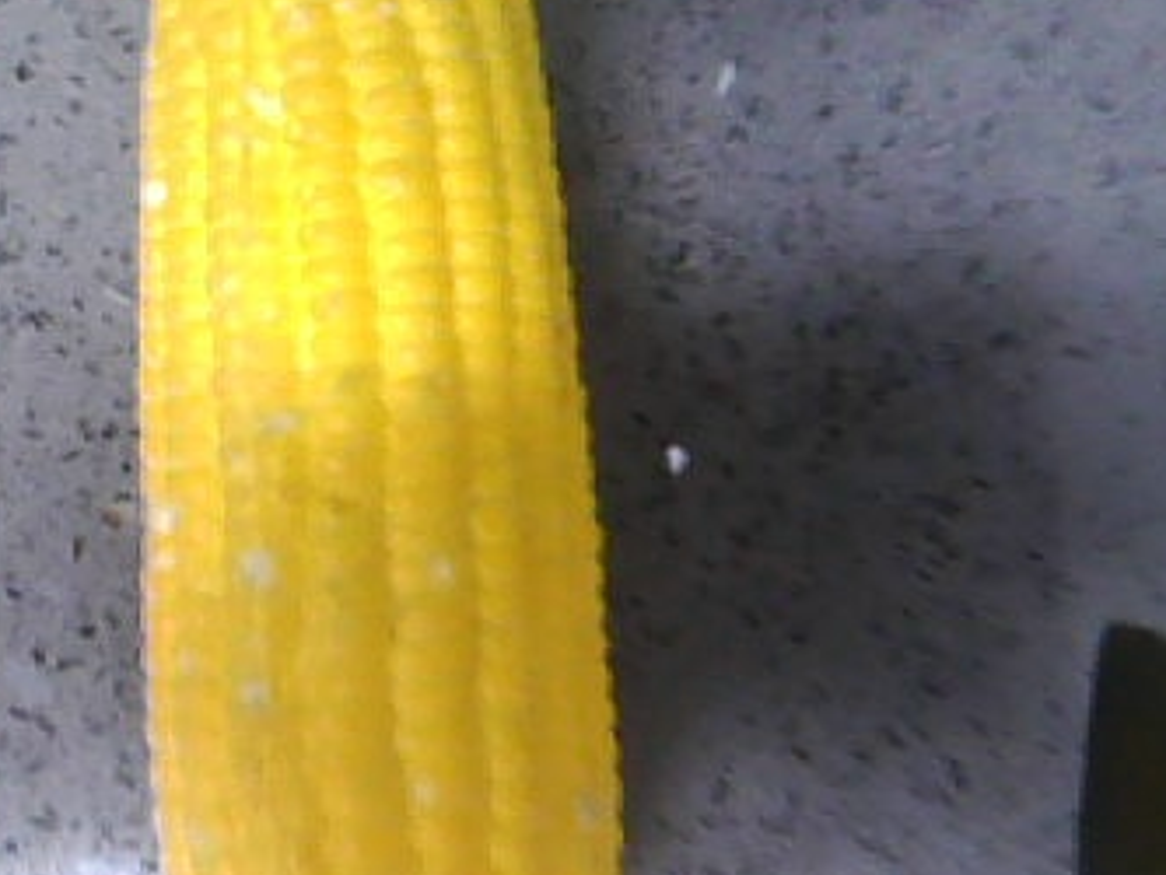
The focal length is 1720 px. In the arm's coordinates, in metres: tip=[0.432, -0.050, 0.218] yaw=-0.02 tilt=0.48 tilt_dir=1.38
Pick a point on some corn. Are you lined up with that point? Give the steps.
Corn: at (376, 596)
Spot straight below the gripper: (487, 732)
Error right in the picture ≈ -0.011 m
Error up in the picture ≈ 0.014 m
Picture right, in the arm's axes = (cos(yaw), sin(yaw)) = (cos(-0.02), sin(-0.02)) = (1.000, -0.020)
Picture up, in the arm's axes = (-sin(yaw), cos(yaw)) = (0.020, 1.000)
Move = error right * picture right + error up * picture up = -0.011 * (1.000, -0.020) + 0.014 * (0.020, 1.000) = (-0.011, 0.014) m
Target = tip + move = (0.432, -0.050) + (-0.011, 0.014) = (0.421, -0.036) m
Distance to move = sqrt((-0.011)^2 + 0.014^2) = 0.018 m
Lined up (within 0.02 m)? 0.018 < 0.02, so yes
